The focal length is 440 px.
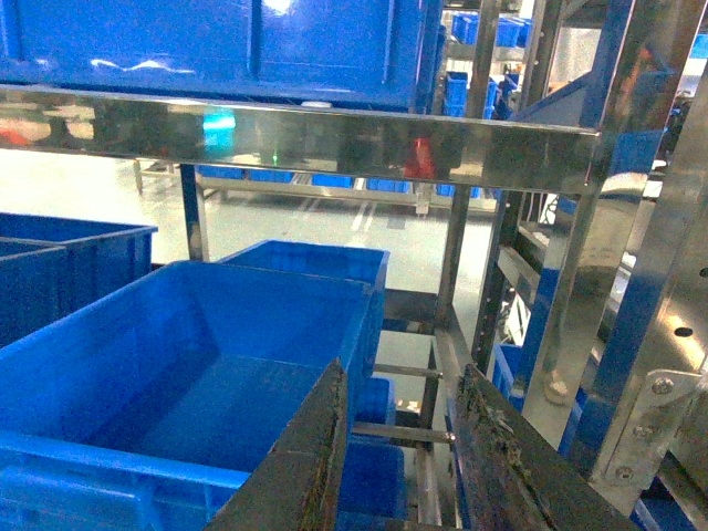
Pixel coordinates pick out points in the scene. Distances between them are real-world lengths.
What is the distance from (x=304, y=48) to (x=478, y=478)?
314mm

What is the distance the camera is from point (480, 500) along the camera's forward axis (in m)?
0.083

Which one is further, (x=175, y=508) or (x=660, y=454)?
(x=660, y=454)

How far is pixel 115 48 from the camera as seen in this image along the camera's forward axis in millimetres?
334

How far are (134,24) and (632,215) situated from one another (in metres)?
0.375

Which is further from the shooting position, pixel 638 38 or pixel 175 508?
pixel 175 508

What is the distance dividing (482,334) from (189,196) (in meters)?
0.790

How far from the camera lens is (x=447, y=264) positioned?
3.474 feet

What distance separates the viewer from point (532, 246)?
90.2 centimetres

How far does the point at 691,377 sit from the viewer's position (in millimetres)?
343

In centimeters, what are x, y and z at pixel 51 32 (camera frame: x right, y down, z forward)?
(-23.6, -18.7, 33.8)

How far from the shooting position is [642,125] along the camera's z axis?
0.258 metres

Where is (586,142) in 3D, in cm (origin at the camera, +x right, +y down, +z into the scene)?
(13.6, -8.1, 26.5)

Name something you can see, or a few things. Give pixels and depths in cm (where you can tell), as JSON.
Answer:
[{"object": "crate", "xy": [189, 365], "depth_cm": 70.9}, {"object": "horizontal rail", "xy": [298, 133]}]

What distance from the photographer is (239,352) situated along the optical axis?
0.744m

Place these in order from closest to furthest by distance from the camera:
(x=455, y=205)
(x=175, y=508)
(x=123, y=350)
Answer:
1. (x=175, y=508)
2. (x=123, y=350)
3. (x=455, y=205)

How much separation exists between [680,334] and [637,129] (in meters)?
0.167

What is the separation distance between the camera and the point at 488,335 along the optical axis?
1.089m
